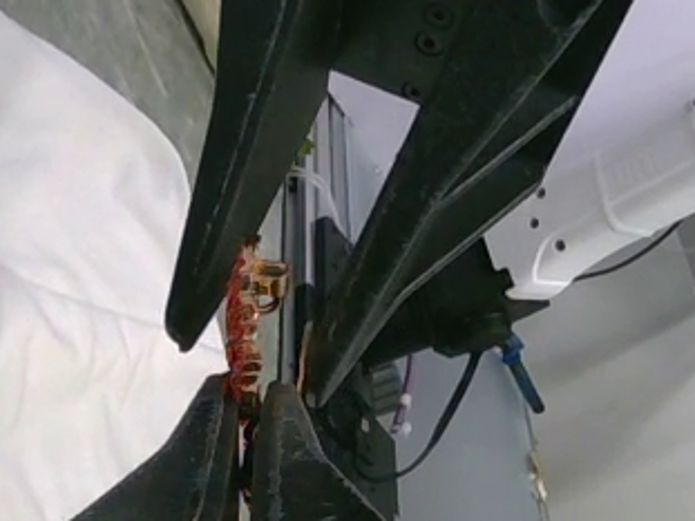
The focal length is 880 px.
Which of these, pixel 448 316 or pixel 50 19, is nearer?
pixel 50 19

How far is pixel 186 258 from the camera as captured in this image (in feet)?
0.496

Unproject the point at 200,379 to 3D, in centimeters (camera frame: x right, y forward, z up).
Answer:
(-7.6, 44.4, -6.1)

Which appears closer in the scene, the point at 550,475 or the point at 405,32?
the point at 405,32

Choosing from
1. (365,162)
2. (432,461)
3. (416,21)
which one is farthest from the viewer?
(365,162)

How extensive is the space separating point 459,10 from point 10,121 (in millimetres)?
272

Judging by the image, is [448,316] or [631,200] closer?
[631,200]

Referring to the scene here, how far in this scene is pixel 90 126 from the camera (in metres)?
0.431

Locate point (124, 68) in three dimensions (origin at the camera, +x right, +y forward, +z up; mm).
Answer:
(-134, 520, 115)

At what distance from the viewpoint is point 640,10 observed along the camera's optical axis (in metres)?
0.806

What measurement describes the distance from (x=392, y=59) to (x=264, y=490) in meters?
0.120

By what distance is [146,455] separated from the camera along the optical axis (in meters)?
0.393

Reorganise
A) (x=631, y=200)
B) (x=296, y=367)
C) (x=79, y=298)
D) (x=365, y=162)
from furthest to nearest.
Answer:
(x=365, y=162)
(x=296, y=367)
(x=631, y=200)
(x=79, y=298)

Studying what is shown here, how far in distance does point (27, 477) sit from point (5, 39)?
7.64 inches

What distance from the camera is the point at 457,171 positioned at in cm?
14.1

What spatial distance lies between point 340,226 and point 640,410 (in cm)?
89.7

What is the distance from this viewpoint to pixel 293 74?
0.154 meters

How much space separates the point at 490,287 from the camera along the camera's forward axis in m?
0.573

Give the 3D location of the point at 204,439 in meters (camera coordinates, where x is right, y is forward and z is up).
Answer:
(-0.019, 0.111, -0.023)

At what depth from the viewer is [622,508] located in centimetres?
164.0

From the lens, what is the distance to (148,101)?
53.1 centimetres

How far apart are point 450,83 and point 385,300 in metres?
0.039

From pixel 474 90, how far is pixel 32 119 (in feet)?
1.013
